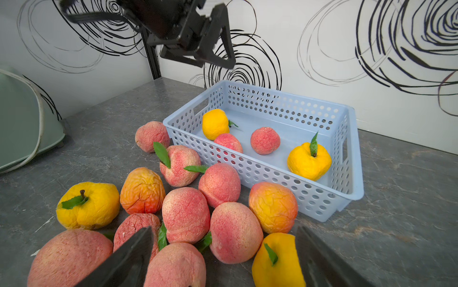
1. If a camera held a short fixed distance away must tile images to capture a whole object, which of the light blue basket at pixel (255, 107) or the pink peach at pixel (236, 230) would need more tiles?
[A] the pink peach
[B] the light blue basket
B
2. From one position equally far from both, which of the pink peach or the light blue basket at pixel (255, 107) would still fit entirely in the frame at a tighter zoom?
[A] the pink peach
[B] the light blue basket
A
